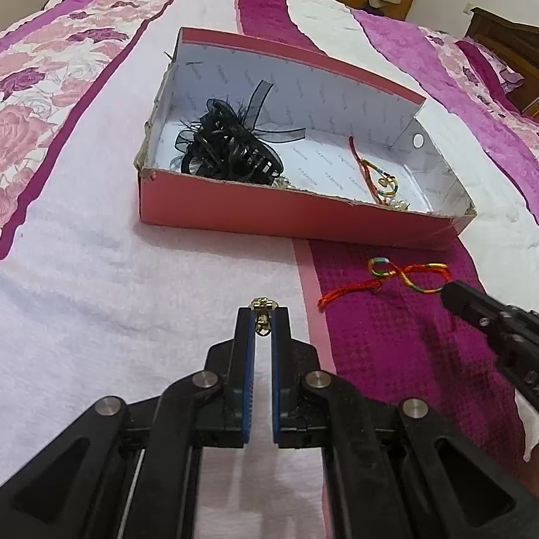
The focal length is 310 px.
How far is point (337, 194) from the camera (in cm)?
25.8
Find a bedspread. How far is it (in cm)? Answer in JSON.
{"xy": [34, 299], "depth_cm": 13.7}
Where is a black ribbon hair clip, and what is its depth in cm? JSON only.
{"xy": [222, 147], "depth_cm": 19.9}
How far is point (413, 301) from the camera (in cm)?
20.4
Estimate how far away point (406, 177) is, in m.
0.317
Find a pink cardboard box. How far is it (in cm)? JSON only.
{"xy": [321, 94], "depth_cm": 29.0}
